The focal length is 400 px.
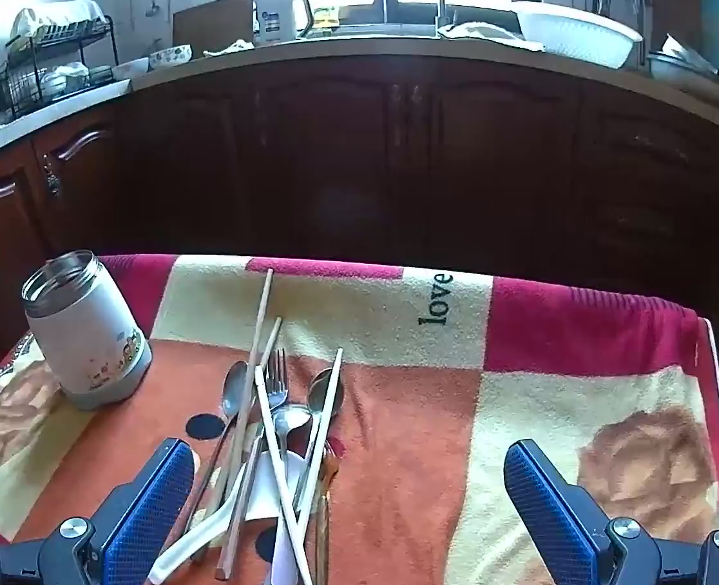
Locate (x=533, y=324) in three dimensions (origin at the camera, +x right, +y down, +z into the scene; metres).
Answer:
(0.160, 0.026, 0.342)

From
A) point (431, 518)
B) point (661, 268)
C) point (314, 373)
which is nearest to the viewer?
point (431, 518)

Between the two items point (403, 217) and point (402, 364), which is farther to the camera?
point (403, 217)

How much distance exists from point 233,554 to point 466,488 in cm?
16.8

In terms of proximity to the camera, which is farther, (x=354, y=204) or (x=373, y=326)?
(x=354, y=204)

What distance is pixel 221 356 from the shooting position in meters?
0.370

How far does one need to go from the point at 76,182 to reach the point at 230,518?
102.9cm

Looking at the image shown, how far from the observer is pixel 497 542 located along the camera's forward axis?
0.217 meters

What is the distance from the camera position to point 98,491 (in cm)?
24.4

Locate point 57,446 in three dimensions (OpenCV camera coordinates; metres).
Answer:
(-0.286, 0.137, 0.276)

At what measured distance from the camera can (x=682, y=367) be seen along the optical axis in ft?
0.935

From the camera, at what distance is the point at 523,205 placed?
0.950 metres

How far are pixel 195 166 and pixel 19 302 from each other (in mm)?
640

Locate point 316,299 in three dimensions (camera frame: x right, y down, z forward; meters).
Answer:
(-0.042, 0.007, 0.383)

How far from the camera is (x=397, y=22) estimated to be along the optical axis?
1.245 metres

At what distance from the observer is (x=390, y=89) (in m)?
0.865

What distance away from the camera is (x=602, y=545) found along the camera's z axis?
0.188 ft

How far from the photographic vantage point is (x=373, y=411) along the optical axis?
1.034ft

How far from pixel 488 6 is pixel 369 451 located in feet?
5.080

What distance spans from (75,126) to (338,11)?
104.1 centimetres

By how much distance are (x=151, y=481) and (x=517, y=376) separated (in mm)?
307

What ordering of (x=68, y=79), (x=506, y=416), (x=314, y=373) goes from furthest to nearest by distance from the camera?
(x=68, y=79) → (x=314, y=373) → (x=506, y=416)

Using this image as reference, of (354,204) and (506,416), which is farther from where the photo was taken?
(354,204)
